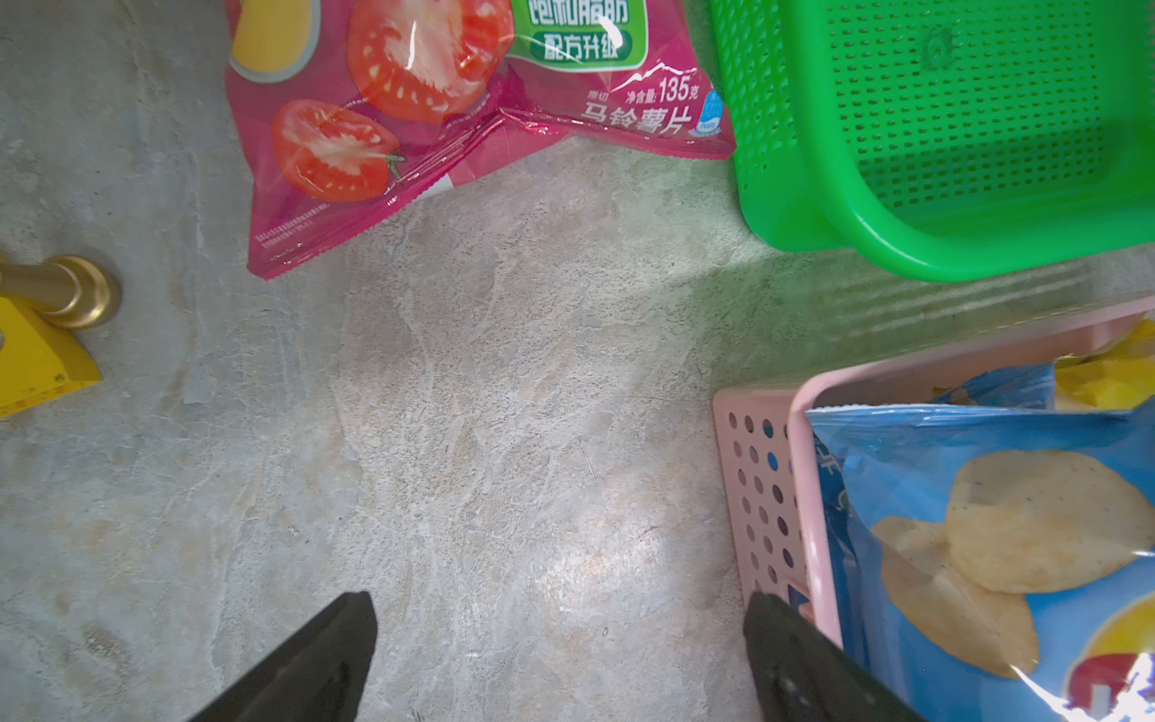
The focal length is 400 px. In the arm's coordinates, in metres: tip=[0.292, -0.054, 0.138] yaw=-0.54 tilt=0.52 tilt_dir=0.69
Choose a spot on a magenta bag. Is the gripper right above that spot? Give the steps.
Magenta bag: pixel (387, 98)
Spot straight below the gripper: (519, 478)
Offset right in the picture: about -0.050 m
Offset up in the picture: about 0.137 m
Picture right, in the arm's axes = (cos(yaw), sin(yaw)) = (cos(-0.54), sin(-0.54)) = (0.858, -0.514)
Picture up, in the arm's axes = (-sin(yaw), cos(yaw)) = (0.514, 0.858)
Move = offset right * picture right + offset up * picture up = -0.050 * (0.858, -0.514) + 0.137 * (0.514, 0.858) = (0.028, 0.143) m
New position = tip + move = (0.292, -0.054) + (0.028, 0.143) = (0.320, 0.089) m
Length of the move = sqrt(0.028^2 + 0.143^2) = 0.146 m
Lined up (within 0.02 m)? 0.146 >= 0.02, so no
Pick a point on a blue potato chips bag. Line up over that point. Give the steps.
Blue potato chips bag: pixel (904, 449)
Spot straight below the gripper: (519, 478)
Offset right in the picture: about 0.132 m
Offset up in the picture: about 0.027 m
Picture right, in the arm's axes = (cos(yaw), sin(yaw)) = (cos(-0.54), sin(-0.54)) = (0.858, -0.514)
Picture up, in the arm's axes = (-sin(yaw), cos(yaw)) = (0.514, 0.858)
Move = offset right * picture right + offset up * picture up = 0.132 * (0.858, -0.514) + 0.027 * (0.514, 0.858) = (0.127, -0.045) m
New position = tip + move = (0.292, -0.054) + (0.127, -0.045) = (0.419, -0.099) m
Length of the move = sqrt(0.127^2 + (-0.045)^2) = 0.135 m
Lined up to begin with (within 0.02 m)? 0.135 >= 0.02, so no
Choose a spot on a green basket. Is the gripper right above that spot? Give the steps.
Green basket: pixel (944, 131)
Spot straight below the gripper: (519, 478)
Offset right in the picture: about 0.276 m
Offset up in the picture: about 0.204 m
Picture right, in the arm's axes = (cos(yaw), sin(yaw)) = (cos(-0.54), sin(-0.54)) = (0.858, -0.514)
Picture up, in the arm's axes = (-sin(yaw), cos(yaw)) = (0.514, 0.858)
Move = offset right * picture right + offset up * picture up = 0.276 * (0.858, -0.514) + 0.204 * (0.514, 0.858) = (0.342, 0.033) m
New position = tip + move = (0.292, -0.054) + (0.342, 0.033) = (0.634, -0.021) m
Length of the move = sqrt(0.342^2 + 0.033^2) = 0.344 m
Lined up (within 0.02 m)? 0.344 >= 0.02, so no
